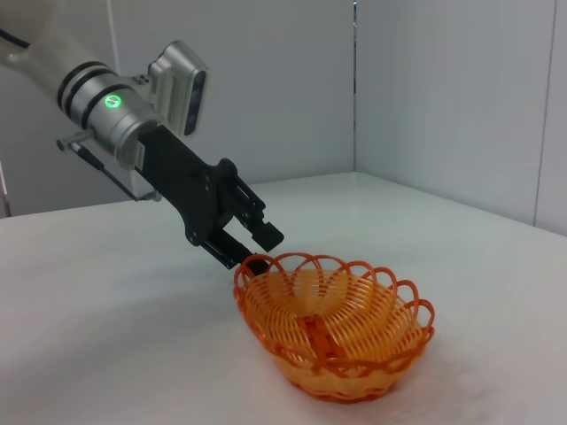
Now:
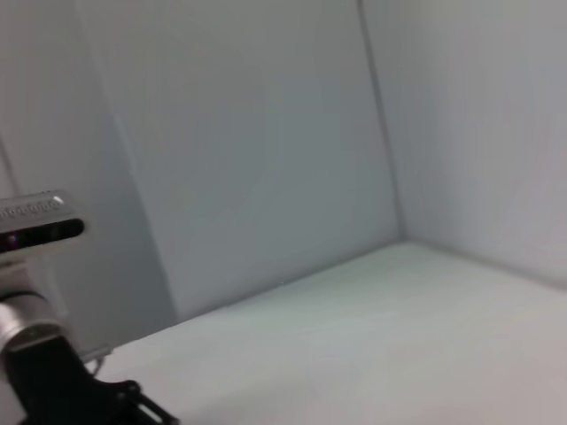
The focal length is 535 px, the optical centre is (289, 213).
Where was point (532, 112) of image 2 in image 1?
[490, 61]
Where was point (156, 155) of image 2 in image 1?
[138, 33]
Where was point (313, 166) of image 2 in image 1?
[282, 87]
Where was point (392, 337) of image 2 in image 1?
[334, 230]
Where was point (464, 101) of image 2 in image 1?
[433, 47]
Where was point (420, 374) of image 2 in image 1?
[356, 253]
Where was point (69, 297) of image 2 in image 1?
[7, 171]
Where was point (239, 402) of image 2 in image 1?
[190, 254]
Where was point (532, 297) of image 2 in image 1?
[455, 219]
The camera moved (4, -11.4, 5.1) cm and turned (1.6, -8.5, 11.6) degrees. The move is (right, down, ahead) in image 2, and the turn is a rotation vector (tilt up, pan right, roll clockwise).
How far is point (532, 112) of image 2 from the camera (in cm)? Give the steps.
In image 1: (490, 61)
Lens distortion: small
Without the rotation = (490, 61) rotated by (-1.6, 8.5, -11.6) degrees = (547, 20)
Shift in y = 20 - 112 = -92 px
Pixels from centre = 20 - 213 = -193 px
Depth = (focal length · move down - pixels from centre · move ahead) / shift = (535 · (-11.4) - (-193) · 5.1) / (-92) = (-6099 - (-984.3)) / (-92) = -5114.7 / (-92) = 55.6 cm
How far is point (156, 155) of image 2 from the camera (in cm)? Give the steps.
In image 1: (138, 33)
Lens distortion: small
Without the rotation = (138, 33) rotated by (-1.6, 8.5, -11.6) degrees = (191, 80)
Shift in y = 80 - 155 = -75 px
Pixels from centre = 80 - 213 = -133 px
Depth = (focal length · move down - pixels from centre · move ahead) / shift = (535 · (-11.4) - (-133) · 5.1) / (-75) = (-6099 - (-678.3)) / (-75) = -5420.7 / (-75) = 72.3 cm
